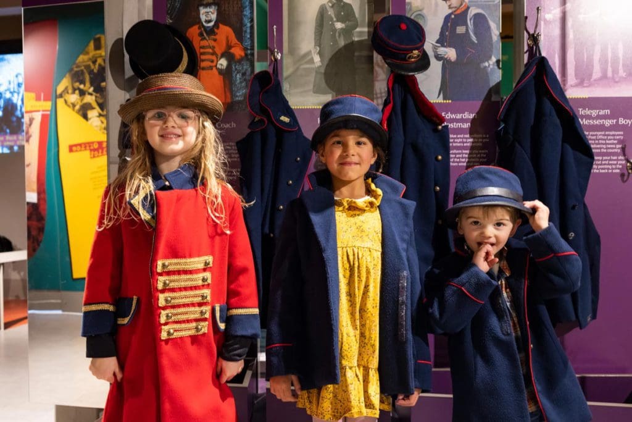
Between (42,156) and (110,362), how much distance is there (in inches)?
66.3

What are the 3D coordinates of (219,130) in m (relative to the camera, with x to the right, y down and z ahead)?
(-0.54, -0.45, 2.78)

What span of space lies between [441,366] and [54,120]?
103 inches

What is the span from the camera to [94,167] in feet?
9.35

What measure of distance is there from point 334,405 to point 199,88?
4.41 feet

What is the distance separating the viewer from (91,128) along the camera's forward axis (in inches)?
112

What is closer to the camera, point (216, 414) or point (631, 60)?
point (216, 414)

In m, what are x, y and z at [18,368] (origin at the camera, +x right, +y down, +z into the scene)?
(-2.23, 1.18, 3.70)

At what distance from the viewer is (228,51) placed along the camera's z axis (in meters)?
2.76

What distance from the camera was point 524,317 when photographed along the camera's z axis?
6.11 ft

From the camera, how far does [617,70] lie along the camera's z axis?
2.60m

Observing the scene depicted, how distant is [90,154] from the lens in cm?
286

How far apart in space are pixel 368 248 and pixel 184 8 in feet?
6.07

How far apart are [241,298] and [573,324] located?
185cm

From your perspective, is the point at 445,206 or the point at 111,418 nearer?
the point at 111,418

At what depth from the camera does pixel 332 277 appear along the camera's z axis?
1794mm

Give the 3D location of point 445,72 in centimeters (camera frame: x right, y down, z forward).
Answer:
(69, -74, 265)

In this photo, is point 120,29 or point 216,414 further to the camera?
point 120,29

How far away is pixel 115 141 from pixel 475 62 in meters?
2.04

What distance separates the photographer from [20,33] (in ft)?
14.4

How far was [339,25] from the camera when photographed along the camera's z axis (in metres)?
2.71
